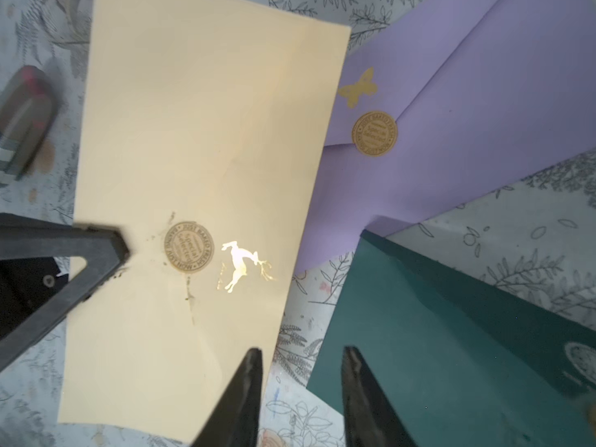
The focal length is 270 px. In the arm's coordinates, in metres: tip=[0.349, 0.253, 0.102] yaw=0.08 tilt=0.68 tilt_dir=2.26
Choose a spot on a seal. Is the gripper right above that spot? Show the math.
Seal: pixel (189, 245)
Spot straight below the gripper: (360, 303)
Gap right in the image ≈ -0.068 m
Gap up in the image ≈ 0.036 m
Image right, in the arm's axes = (cos(yaw), sin(yaw)) = (cos(0.08), sin(0.08)) = (0.997, 0.080)
Image up, in the arm's axes = (-sin(yaw), cos(yaw)) = (-0.080, 0.997)
Move = gap right × image right + gap up × image up = -0.068 × (0.997, 0.080) + 0.036 × (-0.080, 0.997) = (-0.071, 0.030) m
New position = tip + move = (0.349, 0.253) + (-0.071, 0.030) = (0.278, 0.283) m
Length of the move = √((-0.071)² + 0.030²) = 0.077 m
Lined up (within 0.02 m)? 0.077 ≥ 0.02, so no
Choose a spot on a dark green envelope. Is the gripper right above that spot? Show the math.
Dark green envelope: pixel (494, 375)
Spot straight below the gripper: (360, 303)
Gap right in the image ≈ 0.069 m
Gap up in the image ≈ -0.026 m
Image right, in the arm's axes = (cos(yaw), sin(yaw)) = (cos(0.08), sin(0.08)) = (0.997, 0.080)
Image up, in the arm's axes = (-sin(yaw), cos(yaw)) = (-0.080, 0.997)
Move = gap right × image right + gap up × image up = 0.069 × (0.997, 0.080) + (-0.026) × (-0.080, 0.997) = (0.071, -0.020) m
New position = tip + move = (0.349, 0.253) + (0.071, -0.020) = (0.420, 0.233) m
Length of the move = √(0.071² + (-0.020)²) = 0.074 m
Lined up (within 0.02 m)? 0.074 ≥ 0.02, so no
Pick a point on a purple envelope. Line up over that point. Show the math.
Purple envelope: pixel (507, 84)
Spot straight below the gripper: (360, 303)
Gap right in the image ≈ 0.080 m
Gap up in the image ≈ 0.115 m
Image right, in the arm's axes = (cos(yaw), sin(yaw)) = (cos(0.08), sin(0.08)) = (0.997, 0.080)
Image up, in the arm's axes = (-sin(yaw), cos(yaw)) = (-0.080, 0.997)
Move = gap right × image right + gap up × image up = 0.080 × (0.997, 0.080) + 0.115 × (-0.080, 0.997) = (0.071, 0.121) m
New position = tip + move = (0.349, 0.253) + (0.071, 0.121) = (0.420, 0.374) m
Length of the move = √(0.071² + 0.121²) = 0.140 m
Lined up already (within 0.02 m)? 0.140 ≥ 0.02, so no
